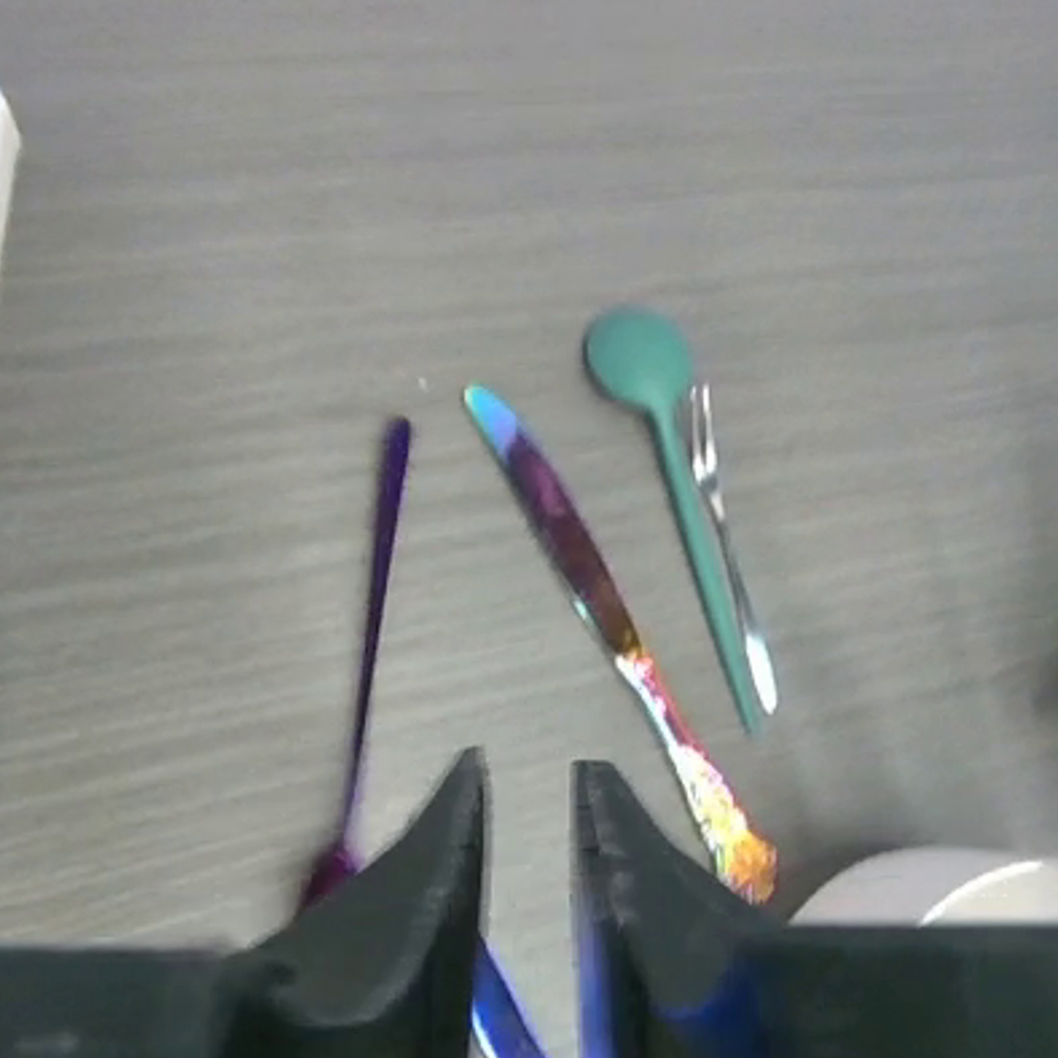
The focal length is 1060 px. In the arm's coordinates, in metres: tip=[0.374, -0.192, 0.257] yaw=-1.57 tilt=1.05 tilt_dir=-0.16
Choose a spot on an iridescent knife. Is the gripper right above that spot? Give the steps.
Iridescent knife: at (747, 863)
Where the gripper would land: (370, 791)
Offset right in the image ≈ 0.146 m
Offset up in the image ≈ -0.028 m
Image right, in the arm's axes = (cos(yaw), sin(yaw)) = (cos(-1.57), sin(-1.57)) = (0.001, -1.000)
Image up, in the arm's axes = (-sin(yaw), cos(yaw)) = (1.000, 0.001)
Move = offset right · image right + offset up · image up = 0.146 · (0.001, -1.000) + (-0.028) · (1.000, 0.001) = (-0.028, -0.146) m
Target = tip + move = (0.374, -0.192) + (-0.028, -0.146) = (0.346, -0.338) m
Length of the move = √((-0.028)² + (-0.146)²) = 0.149 m
Lined up (within 0.02 m)? 0.149 ≥ 0.02, so no
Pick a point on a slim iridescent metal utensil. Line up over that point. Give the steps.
Slim iridescent metal utensil: at (508, 1045)
Where the gripper would land: (370, 791)
Offset right in the image ≈ 0.052 m
Offset up in the image ≈ -0.091 m
Image right, in the arm's axes = (cos(yaw), sin(yaw)) = (cos(-1.57), sin(-1.57)) = (0.001, -1.000)
Image up, in the arm's axes = (-sin(yaw), cos(yaw)) = (1.000, 0.001)
Move = offset right · image right + offset up · image up = 0.052 · (0.001, -1.000) + (-0.091) · (1.000, 0.001) = (-0.091, -0.052) m
Target = tip + move = (0.374, -0.192) + (-0.091, -0.052) = (0.283, -0.244) m
Length of the move = √((-0.091)² + (-0.052)²) = 0.105 m
Lined up already (within 0.02 m)? 0.105 ≥ 0.02, so no
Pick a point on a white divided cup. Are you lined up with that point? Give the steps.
White divided cup: at (919, 884)
Where the gripper would land: (370, 791)
Offset right in the image ≈ 0.174 m
Offset up in the image ≈ -0.032 m
Image right, in the arm's axes = (cos(yaw), sin(yaw)) = (cos(-1.57), sin(-1.57)) = (0.001, -1.000)
Image up, in the arm's axes = (-sin(yaw), cos(yaw)) = (1.000, 0.001)
Move = offset right · image right + offset up · image up = 0.174 · (0.001, -1.000) + (-0.032) · (1.000, 0.001) = (-0.032, -0.174) m
Target = tip + move = (0.374, -0.192) + (-0.032, -0.174) = (0.342, -0.366) m
Length of the move = √((-0.032)² + (-0.174)²) = 0.177 m
Lined up (within 0.02 m)? 0.177 ≥ 0.02, so no
